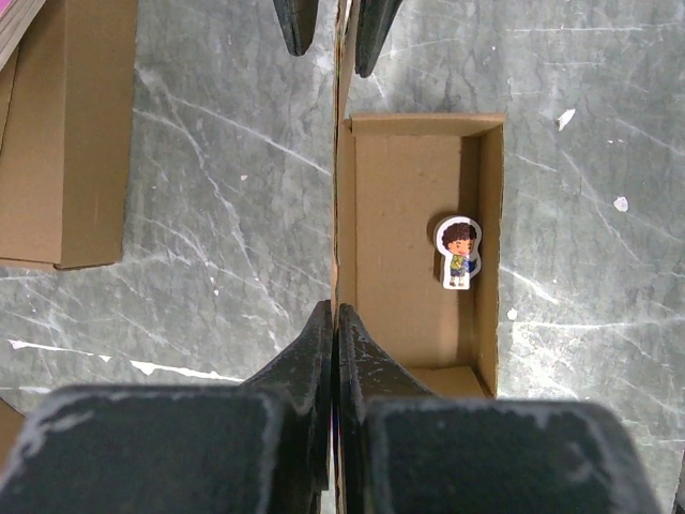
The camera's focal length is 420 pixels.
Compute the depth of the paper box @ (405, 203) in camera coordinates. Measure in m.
0.301 m
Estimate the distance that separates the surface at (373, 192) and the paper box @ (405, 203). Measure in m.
0.025 m
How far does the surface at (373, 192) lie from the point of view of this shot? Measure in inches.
11.8 in
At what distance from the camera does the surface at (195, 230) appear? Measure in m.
0.332 m
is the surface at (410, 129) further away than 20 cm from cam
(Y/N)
Y
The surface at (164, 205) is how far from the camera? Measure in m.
0.333 m
